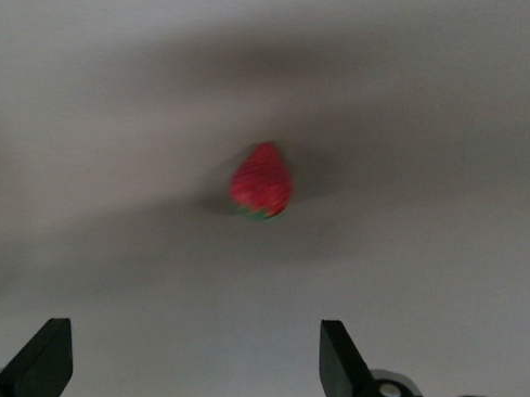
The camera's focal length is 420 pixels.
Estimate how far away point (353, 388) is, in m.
0.11
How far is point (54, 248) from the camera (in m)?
0.25
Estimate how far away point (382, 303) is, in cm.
26.7
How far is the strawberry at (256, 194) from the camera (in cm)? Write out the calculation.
Physical size ≈ 3.5 cm
Opposite edges: (241, 212), (284, 162)
Size in pixels = √((284 − 241)² + (212 − 162)²) = 66 px
Depth = focal length × physical size ÷ size in pixels = 420 × 3.5 ÷ 66 = 22.3 cm
